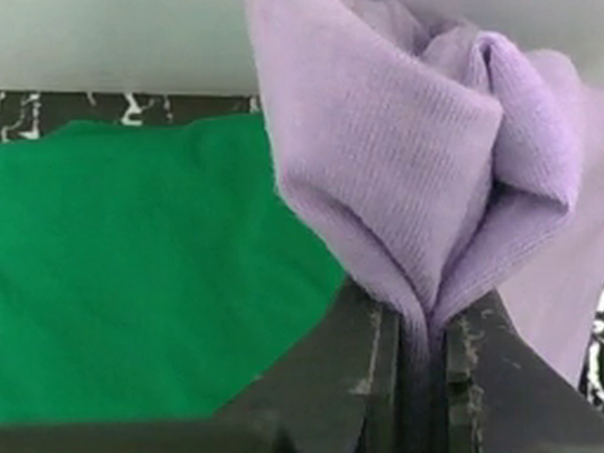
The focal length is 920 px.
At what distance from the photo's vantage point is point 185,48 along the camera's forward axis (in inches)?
16.21

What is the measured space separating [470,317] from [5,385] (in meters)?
0.34

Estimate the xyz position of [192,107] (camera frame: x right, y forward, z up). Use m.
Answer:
(-0.052, 0.461, 0.059)

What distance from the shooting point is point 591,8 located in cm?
34.6

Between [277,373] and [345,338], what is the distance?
0.01 m

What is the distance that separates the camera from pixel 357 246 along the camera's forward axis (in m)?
0.11

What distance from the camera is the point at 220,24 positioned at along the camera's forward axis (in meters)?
0.39

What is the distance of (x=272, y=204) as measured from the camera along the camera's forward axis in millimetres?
417

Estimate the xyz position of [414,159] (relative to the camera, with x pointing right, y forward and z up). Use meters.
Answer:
(0.014, 0.115, 0.008)

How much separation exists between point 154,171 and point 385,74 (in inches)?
12.62

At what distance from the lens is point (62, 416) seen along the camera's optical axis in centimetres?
40.6

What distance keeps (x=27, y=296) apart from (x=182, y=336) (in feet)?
0.23

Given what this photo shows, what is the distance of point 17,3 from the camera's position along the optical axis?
1.266 feet

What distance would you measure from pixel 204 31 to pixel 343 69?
0.952 ft

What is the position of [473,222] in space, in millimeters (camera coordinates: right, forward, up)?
(23, 120, 0)

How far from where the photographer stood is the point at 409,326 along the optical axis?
0.372 ft

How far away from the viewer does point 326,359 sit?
0.332 feet
